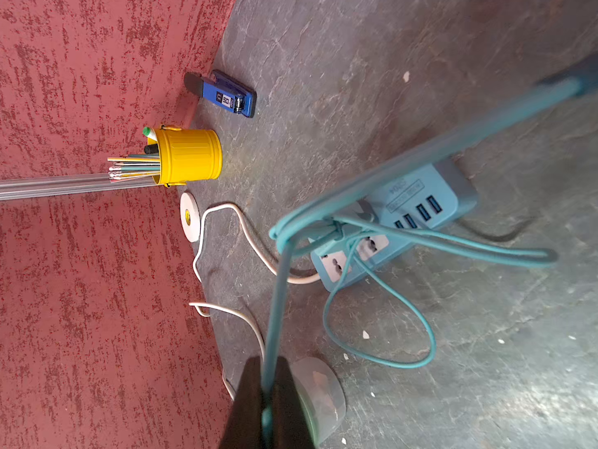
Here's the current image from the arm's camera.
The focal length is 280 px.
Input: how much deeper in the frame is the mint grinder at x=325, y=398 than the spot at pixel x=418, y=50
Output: 10.9 centimeters.
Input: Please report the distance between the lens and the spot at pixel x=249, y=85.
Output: 40.8 centimeters.
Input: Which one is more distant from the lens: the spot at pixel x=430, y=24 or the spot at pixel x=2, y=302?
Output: The spot at pixel x=2, y=302.
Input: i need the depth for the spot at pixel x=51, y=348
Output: 55.7 centimeters.
